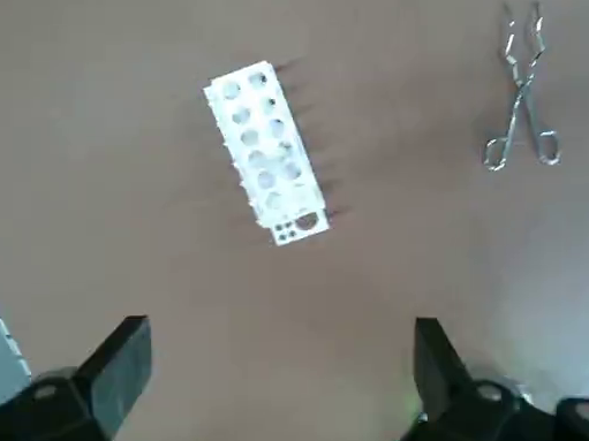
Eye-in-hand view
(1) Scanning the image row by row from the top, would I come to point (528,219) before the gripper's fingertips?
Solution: yes
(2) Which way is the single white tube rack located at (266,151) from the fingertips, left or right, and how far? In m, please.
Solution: left: 0.051 m
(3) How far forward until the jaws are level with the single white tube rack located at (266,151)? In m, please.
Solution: 0.397 m
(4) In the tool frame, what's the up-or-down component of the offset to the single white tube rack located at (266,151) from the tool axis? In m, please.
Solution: up: 0.034 m
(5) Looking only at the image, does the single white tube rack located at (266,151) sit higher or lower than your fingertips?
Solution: higher
